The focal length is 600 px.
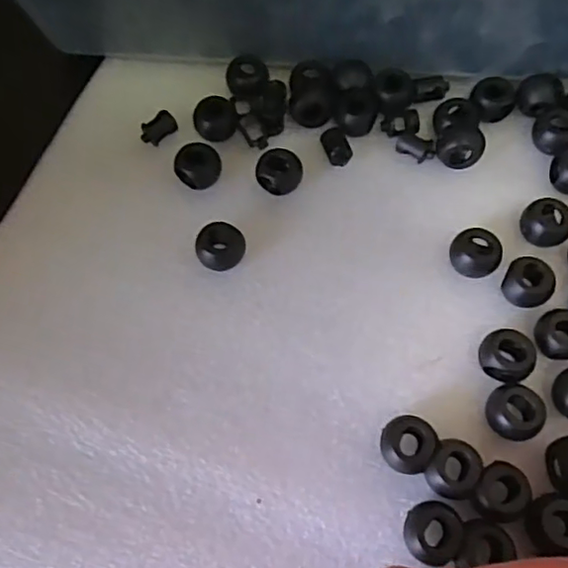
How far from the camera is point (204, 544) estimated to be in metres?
0.199

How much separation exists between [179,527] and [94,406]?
57 mm

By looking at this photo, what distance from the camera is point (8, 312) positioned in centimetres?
25.3

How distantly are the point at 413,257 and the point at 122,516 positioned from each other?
0.145 metres

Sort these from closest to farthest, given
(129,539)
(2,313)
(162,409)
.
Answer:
(129,539) → (162,409) → (2,313)

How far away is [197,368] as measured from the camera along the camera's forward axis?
227 millimetres

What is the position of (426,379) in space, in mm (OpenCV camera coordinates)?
(52, 35, 217)

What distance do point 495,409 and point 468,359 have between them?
0.076 ft

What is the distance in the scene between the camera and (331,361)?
224 millimetres

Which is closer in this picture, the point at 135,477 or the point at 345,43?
the point at 135,477

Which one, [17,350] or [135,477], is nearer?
[135,477]

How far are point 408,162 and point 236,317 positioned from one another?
0.100 m

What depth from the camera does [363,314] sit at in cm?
23.2

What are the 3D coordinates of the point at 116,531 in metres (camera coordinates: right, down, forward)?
(-0.057, 0.084, 0.203)

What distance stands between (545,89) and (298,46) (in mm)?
109

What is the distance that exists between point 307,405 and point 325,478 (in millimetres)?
26

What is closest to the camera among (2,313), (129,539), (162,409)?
(129,539)

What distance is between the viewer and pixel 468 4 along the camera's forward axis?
0.232 metres

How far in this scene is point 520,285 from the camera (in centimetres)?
22.1

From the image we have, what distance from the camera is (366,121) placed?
0.855ft

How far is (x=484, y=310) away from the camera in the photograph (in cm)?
23.2

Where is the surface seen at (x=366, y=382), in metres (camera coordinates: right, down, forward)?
(0.030, 0.036, 0.219)

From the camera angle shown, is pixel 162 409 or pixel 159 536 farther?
pixel 162 409
